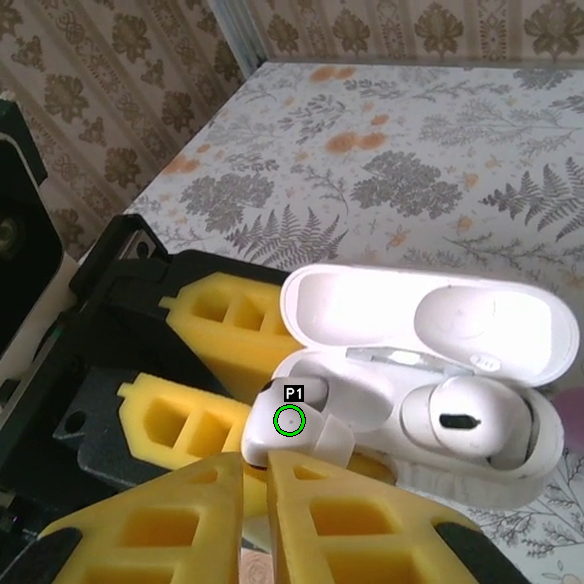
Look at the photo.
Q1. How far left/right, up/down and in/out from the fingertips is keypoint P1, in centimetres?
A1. 0.7cm right, then 0.8cm up, then 0.6cm forward

